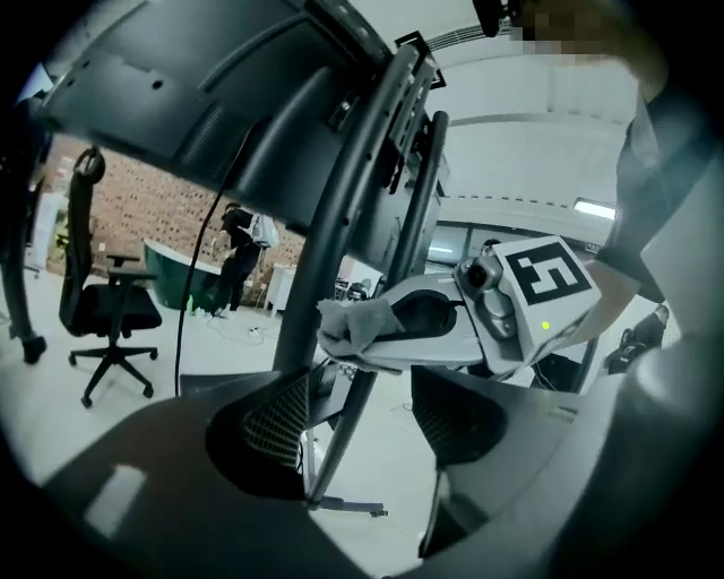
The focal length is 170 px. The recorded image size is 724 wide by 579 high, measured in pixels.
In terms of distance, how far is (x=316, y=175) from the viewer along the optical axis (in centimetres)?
25.3

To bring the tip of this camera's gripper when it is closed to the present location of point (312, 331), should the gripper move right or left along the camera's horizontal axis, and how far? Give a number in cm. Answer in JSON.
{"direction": "left", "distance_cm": 6.6}

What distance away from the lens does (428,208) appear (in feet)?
1.175

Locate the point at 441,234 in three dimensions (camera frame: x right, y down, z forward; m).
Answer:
(1.726, -1.114, 3.373)

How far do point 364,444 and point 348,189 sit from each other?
1.319 metres

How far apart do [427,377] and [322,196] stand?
0.688ft

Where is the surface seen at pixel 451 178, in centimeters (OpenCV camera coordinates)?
(145.5, -173.9, 227.7)

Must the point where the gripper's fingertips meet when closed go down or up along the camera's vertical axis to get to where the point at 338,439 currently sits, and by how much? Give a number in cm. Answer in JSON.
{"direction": "down", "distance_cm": 32.3}

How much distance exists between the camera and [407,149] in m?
0.320

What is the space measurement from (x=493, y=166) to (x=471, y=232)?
1475mm

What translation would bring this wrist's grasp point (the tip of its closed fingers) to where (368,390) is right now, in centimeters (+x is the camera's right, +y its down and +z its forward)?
(0.8, 18.0, 23.9)

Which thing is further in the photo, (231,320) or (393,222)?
(231,320)

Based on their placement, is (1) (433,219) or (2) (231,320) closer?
(1) (433,219)

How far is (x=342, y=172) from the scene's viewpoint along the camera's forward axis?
185 millimetres

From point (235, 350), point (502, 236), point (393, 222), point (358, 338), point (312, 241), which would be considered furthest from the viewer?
point (502, 236)

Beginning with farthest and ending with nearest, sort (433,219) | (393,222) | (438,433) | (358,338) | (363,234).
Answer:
(433,219) → (393,222) → (363,234) → (358,338) → (438,433)

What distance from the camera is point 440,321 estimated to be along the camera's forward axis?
0.533 feet

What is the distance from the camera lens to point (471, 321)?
12.6 cm

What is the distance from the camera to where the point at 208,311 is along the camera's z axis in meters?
1.789

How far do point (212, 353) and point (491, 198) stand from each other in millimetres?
4254

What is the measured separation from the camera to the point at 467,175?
2.078 metres

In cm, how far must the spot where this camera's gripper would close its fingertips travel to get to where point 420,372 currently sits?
3.7

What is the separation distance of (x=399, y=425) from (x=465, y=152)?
10.074 feet

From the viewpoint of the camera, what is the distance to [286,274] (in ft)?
8.903

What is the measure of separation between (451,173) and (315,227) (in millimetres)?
2990

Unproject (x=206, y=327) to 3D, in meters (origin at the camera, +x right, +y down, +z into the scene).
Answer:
(-1.695, 0.449, 1.477)

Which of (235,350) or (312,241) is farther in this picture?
(235,350)
